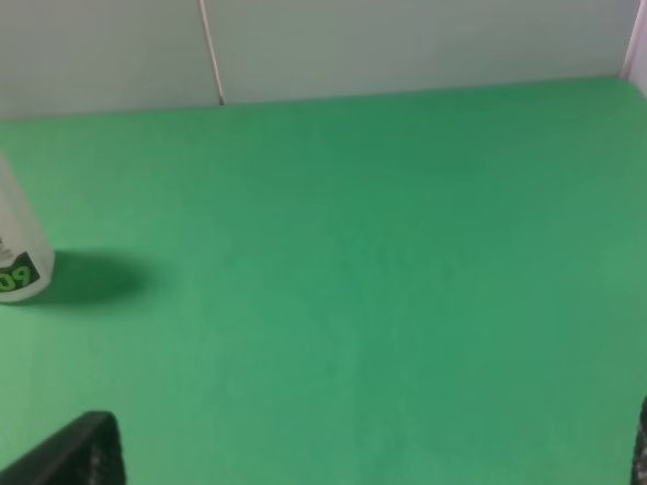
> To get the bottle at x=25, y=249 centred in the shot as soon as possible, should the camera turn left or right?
left
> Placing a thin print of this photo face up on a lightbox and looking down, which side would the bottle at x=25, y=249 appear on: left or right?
left
